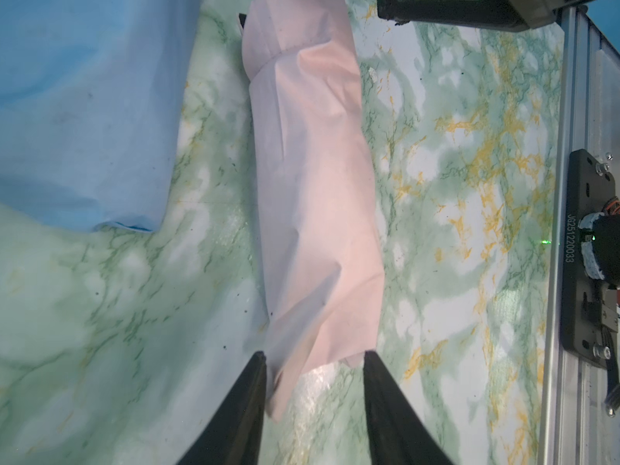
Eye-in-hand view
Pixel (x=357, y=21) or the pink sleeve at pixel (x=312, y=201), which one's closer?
The pink sleeve at pixel (x=312, y=201)
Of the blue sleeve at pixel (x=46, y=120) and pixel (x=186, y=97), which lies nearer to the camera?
The blue sleeve at pixel (x=46, y=120)
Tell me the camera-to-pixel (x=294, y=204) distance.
10.4 cm
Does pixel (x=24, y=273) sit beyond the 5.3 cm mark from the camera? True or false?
True
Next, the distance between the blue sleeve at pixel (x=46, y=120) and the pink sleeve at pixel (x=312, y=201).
8.7 cm
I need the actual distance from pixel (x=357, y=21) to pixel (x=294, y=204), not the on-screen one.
16.7 cm
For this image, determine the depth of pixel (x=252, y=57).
12.1 cm
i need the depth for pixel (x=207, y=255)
13.2 cm
